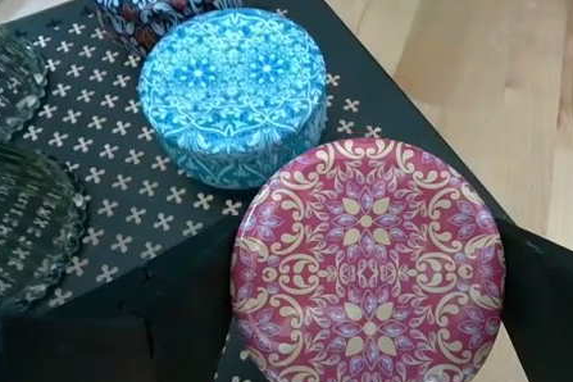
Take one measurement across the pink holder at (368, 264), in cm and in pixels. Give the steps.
Physical size ≈ 6.0 cm
Edge pixels: (232, 264), (504, 264)
Size in the image = 504 - 232 = 272 px
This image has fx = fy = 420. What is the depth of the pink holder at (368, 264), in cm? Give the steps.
Distance from the camera = focal length × physical size / size in the image = 420 × 6.0 / 272 = 9.3 cm
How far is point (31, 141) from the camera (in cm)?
16.9
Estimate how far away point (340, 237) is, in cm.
9.3
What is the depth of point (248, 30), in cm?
14.5
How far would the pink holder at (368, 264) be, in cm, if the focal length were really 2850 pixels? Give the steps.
Distance from the camera = focal length × physical size / size in the image = 2850 × 6.0 / 272 = 62.9 cm
